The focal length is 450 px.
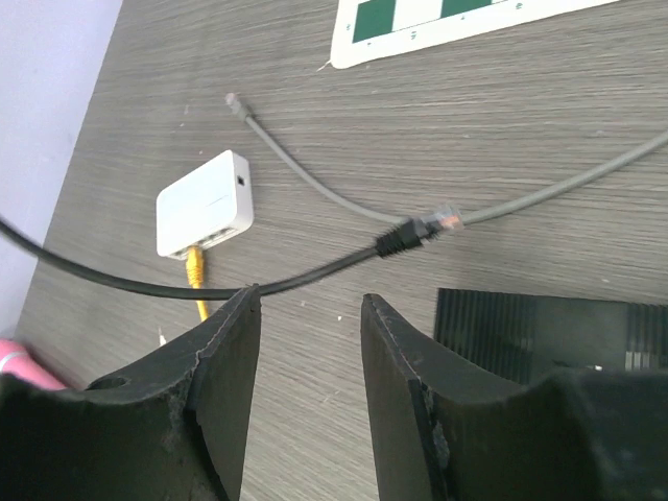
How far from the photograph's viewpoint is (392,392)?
3.43 inches

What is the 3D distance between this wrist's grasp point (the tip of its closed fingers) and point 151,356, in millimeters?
65

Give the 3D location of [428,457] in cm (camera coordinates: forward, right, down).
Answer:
(6.1, 1.3, 2.8)

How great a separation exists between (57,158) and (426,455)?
763mm

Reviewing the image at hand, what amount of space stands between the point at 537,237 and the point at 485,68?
0.392 ft

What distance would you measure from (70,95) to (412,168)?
0.604 m

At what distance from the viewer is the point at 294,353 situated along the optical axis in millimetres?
331

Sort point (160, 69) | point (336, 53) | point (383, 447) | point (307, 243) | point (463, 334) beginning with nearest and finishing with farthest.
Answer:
1. point (383, 447)
2. point (463, 334)
3. point (307, 243)
4. point (336, 53)
5. point (160, 69)

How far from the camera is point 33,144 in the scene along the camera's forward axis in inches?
25.13

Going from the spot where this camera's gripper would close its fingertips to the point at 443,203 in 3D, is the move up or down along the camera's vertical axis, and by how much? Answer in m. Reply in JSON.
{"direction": "up", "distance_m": 0.048}

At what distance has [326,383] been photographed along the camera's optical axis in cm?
31.0

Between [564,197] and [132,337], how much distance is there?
15.74 inches

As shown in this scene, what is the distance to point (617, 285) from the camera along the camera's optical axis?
9.11 inches

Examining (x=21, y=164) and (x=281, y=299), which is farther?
(x=21, y=164)

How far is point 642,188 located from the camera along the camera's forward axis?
0.771 ft

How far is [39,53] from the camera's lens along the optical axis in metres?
0.623

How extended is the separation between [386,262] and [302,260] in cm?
7.2

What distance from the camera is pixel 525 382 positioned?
0.220 meters

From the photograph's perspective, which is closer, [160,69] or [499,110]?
[499,110]

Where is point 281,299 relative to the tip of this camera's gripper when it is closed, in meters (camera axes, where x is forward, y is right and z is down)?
(0.200, -0.032, 0.020)

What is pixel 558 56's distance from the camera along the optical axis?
274 mm

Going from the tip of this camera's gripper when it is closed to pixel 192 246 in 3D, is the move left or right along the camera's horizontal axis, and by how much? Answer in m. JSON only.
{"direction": "left", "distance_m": 0.117}

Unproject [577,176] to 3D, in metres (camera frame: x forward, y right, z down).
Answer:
(0.251, 0.133, -0.040)

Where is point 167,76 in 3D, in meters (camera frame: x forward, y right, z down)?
(0.521, -0.196, -0.204)

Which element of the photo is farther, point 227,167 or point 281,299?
point 227,167

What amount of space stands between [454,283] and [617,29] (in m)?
0.169

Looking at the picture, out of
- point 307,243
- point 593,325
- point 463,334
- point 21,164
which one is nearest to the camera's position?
point 593,325
